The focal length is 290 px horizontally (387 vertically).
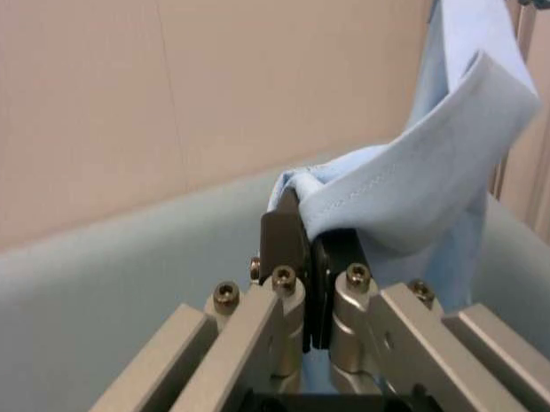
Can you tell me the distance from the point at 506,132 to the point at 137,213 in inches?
23.91

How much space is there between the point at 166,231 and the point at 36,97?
276 mm

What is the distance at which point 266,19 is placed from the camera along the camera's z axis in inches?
24.44

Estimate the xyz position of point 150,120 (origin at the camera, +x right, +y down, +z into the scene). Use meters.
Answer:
(-0.249, -0.127, 0.575)

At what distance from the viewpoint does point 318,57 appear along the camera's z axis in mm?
690

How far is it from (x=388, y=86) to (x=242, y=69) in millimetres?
417

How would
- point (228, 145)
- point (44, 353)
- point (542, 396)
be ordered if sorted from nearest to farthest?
point (542, 396), point (44, 353), point (228, 145)

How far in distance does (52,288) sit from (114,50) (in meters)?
0.332

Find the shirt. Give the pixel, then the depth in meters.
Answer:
[416, 198], 0.115 meters

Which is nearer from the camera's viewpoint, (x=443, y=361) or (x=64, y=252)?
(x=443, y=361)

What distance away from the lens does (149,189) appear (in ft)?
1.983

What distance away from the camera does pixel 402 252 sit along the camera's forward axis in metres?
0.129

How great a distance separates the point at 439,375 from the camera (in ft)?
0.209

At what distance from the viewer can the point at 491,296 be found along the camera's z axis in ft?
2.120

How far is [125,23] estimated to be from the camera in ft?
1.703

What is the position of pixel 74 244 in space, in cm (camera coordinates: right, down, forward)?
(-37.2, 5.4, 53.1)

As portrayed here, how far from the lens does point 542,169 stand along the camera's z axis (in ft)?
3.137

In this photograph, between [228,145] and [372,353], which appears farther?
[228,145]
